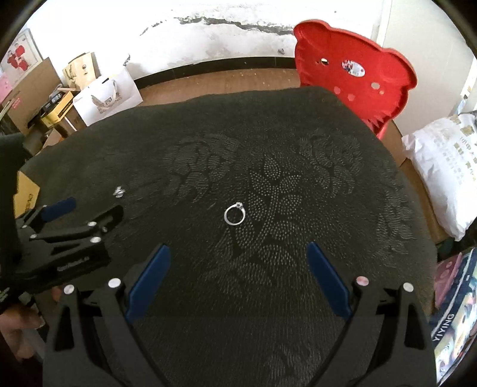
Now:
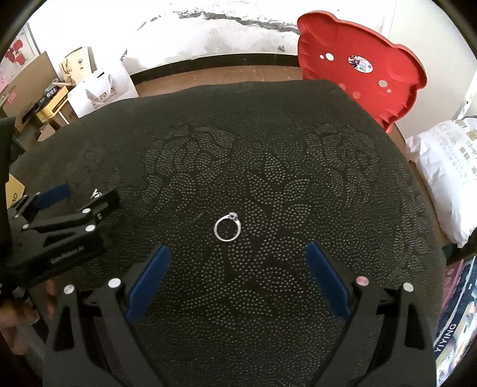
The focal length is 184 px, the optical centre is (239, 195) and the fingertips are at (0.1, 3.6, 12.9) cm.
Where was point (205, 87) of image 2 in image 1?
[211, 97]
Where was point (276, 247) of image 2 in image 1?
[273, 229]
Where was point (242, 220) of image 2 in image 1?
[247, 208]
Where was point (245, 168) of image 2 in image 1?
[248, 167]
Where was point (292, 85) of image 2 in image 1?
[287, 94]
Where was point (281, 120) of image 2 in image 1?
[278, 127]
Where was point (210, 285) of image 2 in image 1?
[221, 260]
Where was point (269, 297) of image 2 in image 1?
[268, 269]
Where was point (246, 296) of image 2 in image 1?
[251, 268]
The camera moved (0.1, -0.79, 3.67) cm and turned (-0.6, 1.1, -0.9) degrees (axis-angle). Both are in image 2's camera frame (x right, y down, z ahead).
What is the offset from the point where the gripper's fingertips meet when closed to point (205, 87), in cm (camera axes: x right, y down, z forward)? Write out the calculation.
Same point in image 1: (211, 97)
Lens distortion: too large to triangulate
Depth by eye ≈ 22.8 cm
Right of the camera ≈ -4.9 cm
Down from the camera ≈ -15.5 cm
Offset = (right, down, depth) - fingertips = (-4.9, -15.5, 22.8) - (0.1, 3.6, 12.9) = (-5.0, -19.1, 9.9) cm
Is that point where the fingertips would close? no
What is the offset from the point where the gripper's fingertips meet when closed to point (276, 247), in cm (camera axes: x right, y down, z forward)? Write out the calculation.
Same point in image 1: (273, 229)
Lens distortion: small
Corrected for the turn = (273, 229) rotated by (0.6, -1.1, 0.9) degrees = (269, 227)
Parallax in y = 227 - 247 = -20 px
Pixels from centre = 227 - 195 = 32 px
Depth = (focal length · move down - pixels from centre · move ahead) / parallax = (184 · (-0.79) - 32 · 3.67) / (-20) = (-145.36 - 117.44) / (-20) = -262.8 / (-20) = 13.1 cm
Right of the camera ≈ 2.7 cm
Down from the camera ≈ 3.9 cm
Offset = (right, down, depth) - fingertips = (2.7, 3.9, 13.1) - (0.1, 3.6, 12.9) = (2.6, 0.3, 0.2) cm
Is that point where the fingertips would close? maybe
